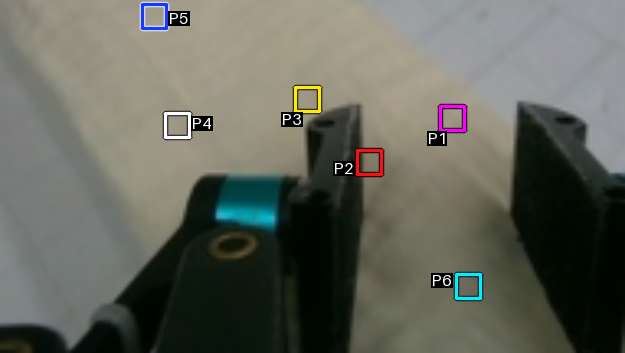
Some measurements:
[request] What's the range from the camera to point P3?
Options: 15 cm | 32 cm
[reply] 15 cm
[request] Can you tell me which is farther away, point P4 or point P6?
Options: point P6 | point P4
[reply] point P4
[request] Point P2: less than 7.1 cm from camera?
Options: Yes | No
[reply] No
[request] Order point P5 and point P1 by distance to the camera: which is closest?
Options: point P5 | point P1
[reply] point P1
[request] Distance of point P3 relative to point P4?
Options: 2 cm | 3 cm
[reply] 3 cm
